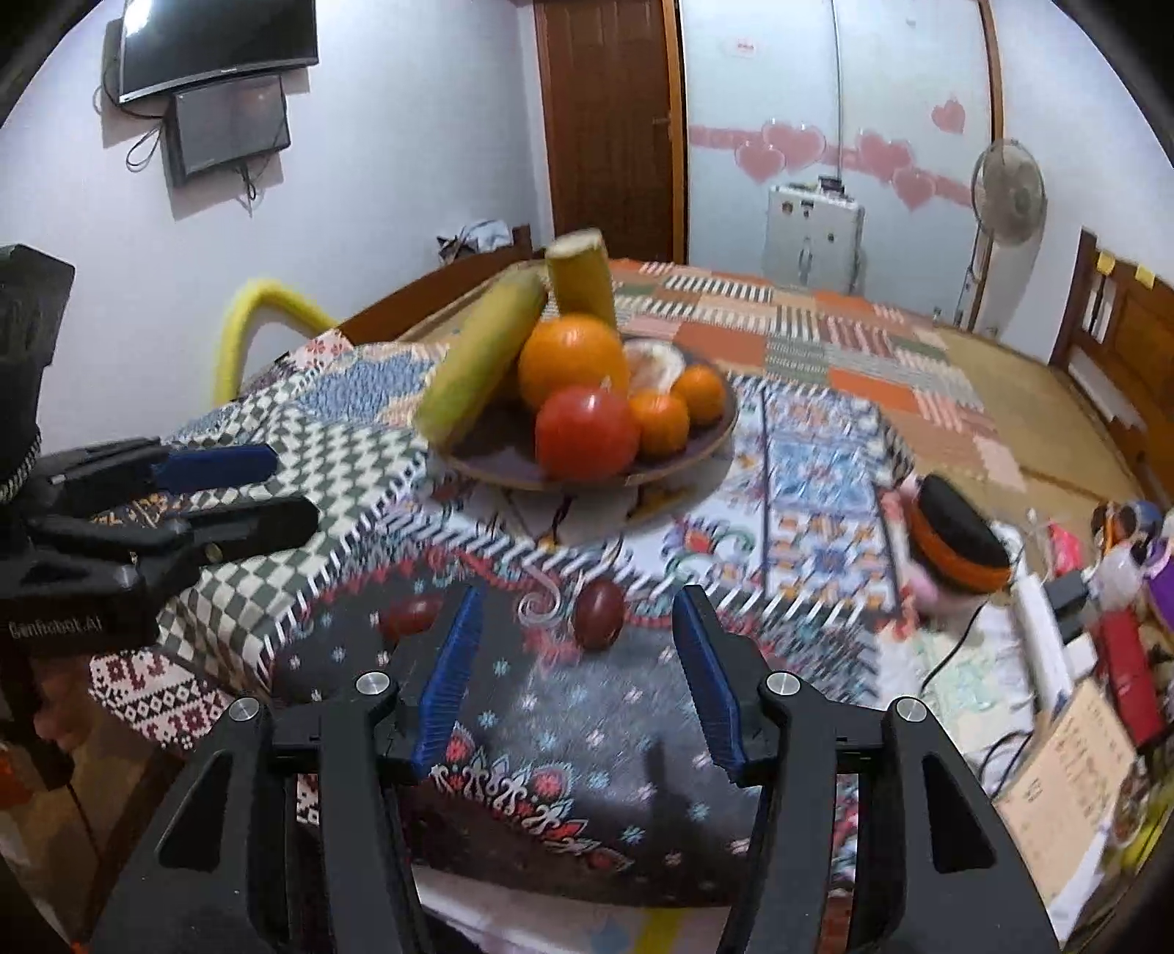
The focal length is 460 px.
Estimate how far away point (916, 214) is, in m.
1.270
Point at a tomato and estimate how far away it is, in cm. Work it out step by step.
Position in the image: (588, 434)
Edges: (534, 434), (640, 434)
Size in the image = 640 - 534 = 106 px
Physical size ~ 4.8 cm
Distance = focal length * physical size / size in the image = 460 * 4.8 / 106 = 20.8 cm
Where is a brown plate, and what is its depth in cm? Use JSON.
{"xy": [705, 441], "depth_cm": 23.1}
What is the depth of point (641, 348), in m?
0.310
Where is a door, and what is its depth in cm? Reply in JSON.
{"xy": [610, 125], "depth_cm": 202.5}
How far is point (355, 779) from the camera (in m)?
0.051
